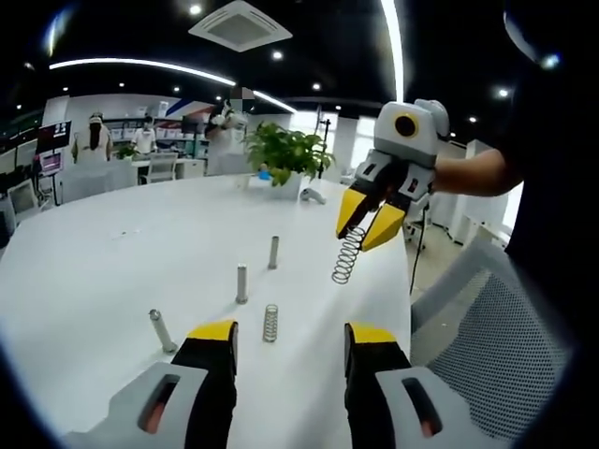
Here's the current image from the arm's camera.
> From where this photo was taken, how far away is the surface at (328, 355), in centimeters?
That's 18.5 centimeters.
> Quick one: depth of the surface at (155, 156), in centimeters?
Around 214.8 centimeters.
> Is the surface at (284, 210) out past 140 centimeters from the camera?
No
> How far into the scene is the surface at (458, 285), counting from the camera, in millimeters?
Somewhere near 221 millimeters.
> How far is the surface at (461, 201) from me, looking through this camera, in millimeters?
Depth: 3584 millimeters.
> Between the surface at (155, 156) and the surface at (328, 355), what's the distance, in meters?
About 3.055 meters apart.
